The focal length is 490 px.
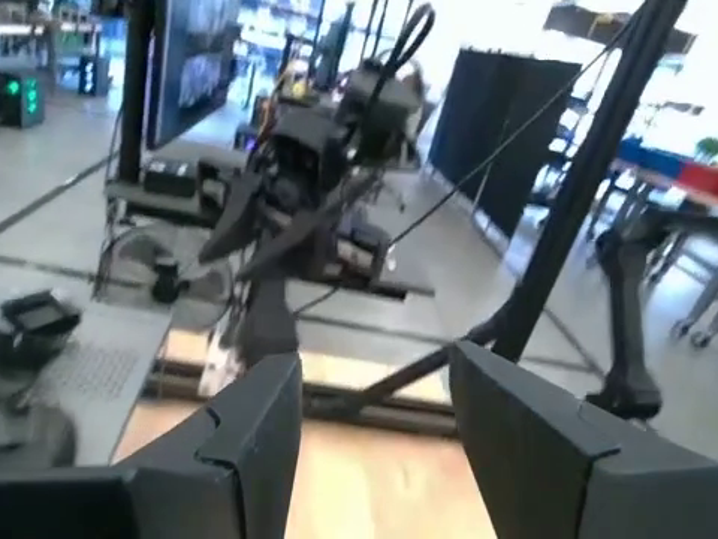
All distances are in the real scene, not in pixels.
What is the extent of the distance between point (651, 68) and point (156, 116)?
83.0 centimetres

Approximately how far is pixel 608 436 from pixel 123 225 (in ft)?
3.755

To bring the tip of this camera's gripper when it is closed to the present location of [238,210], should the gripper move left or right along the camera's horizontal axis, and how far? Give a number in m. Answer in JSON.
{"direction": "left", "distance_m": 0.100}

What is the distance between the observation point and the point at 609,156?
64.5cm

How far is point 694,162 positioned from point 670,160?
16.6 centimetres

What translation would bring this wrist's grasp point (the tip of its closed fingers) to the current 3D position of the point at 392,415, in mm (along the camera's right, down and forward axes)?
(50, 215, 675)

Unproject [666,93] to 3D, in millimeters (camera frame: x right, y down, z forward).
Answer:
(2494, -1431, 4095)

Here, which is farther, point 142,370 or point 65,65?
point 65,65

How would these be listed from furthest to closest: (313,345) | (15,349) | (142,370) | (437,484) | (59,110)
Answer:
(59,110), (313,345), (437,484), (142,370), (15,349)

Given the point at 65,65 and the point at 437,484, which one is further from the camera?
the point at 65,65

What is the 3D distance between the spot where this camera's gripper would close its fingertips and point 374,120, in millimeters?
339

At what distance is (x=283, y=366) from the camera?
9.2 cm

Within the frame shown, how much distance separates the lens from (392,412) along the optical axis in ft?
2.603

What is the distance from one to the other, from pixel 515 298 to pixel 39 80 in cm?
485.5

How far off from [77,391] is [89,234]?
262.4 centimetres

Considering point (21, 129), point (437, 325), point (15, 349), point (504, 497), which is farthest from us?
point (21, 129)

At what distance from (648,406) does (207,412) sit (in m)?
0.868

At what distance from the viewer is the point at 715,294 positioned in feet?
11.813

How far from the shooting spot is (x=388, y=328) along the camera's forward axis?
8.864 feet

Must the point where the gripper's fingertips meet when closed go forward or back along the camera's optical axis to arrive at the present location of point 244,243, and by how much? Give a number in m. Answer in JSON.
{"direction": "forward", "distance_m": 0.294}

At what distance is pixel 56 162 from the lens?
11.740 feet

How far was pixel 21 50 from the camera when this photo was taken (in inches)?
155.48

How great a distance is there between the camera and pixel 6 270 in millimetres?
2217

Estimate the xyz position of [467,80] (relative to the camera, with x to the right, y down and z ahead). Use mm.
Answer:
(966, -1701, 4430)

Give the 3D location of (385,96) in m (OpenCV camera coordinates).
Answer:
(0.021, -0.144, 0.408)

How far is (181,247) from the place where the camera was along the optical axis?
189.3 cm

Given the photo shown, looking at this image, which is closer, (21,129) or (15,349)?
(15,349)
